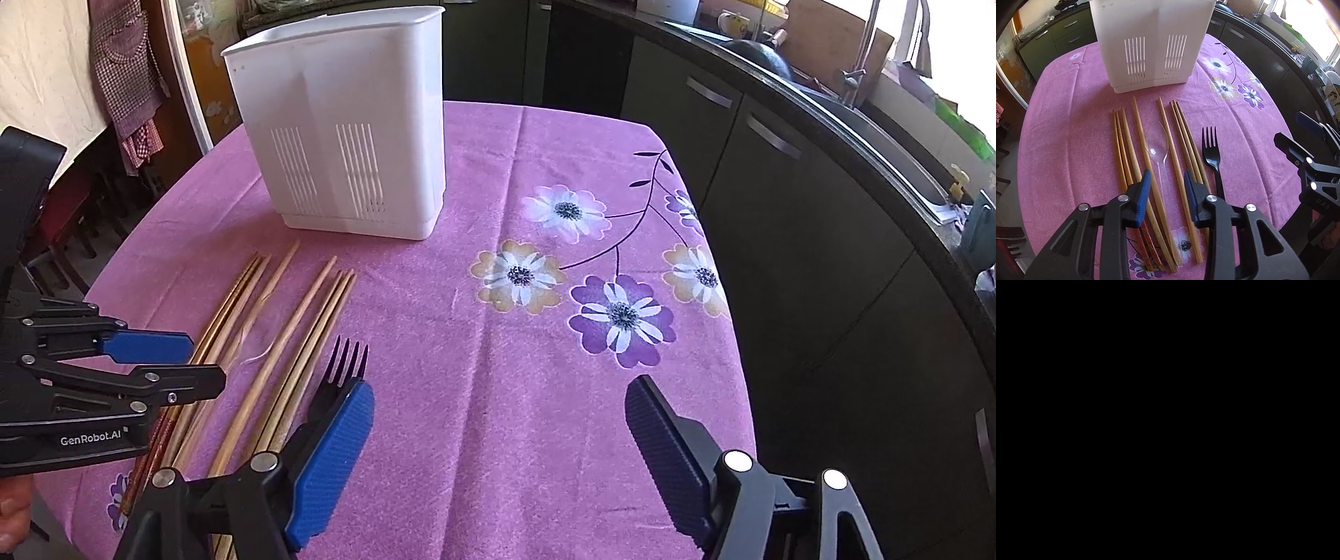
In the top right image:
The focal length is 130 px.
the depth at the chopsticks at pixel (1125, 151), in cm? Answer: 15.8 cm, roughly.
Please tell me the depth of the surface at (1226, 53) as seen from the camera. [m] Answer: 0.295 m or so.
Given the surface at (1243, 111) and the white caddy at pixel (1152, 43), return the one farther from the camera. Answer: The surface at (1243, 111).
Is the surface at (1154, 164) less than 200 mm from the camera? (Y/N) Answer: Y
